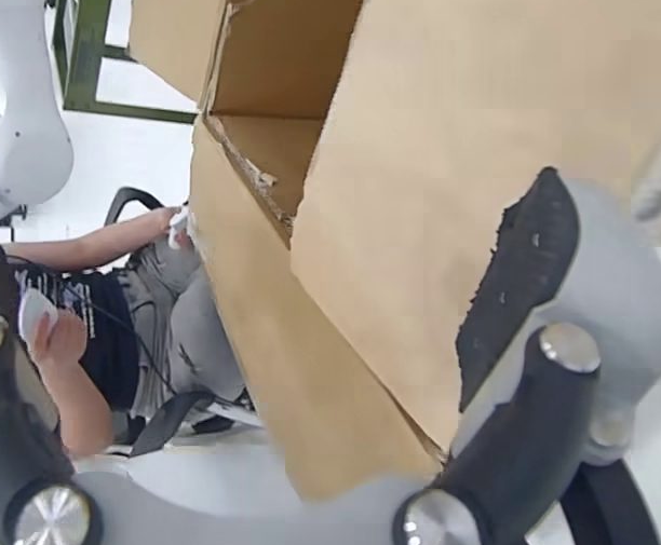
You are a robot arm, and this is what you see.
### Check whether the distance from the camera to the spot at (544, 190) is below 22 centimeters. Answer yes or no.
yes

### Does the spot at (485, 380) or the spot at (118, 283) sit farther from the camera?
spot at (118, 283)

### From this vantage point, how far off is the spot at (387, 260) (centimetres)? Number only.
21.6

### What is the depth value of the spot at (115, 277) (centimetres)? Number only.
98.0

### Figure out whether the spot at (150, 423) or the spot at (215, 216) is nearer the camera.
spot at (215, 216)

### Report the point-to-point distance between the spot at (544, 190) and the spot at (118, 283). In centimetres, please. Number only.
97.4

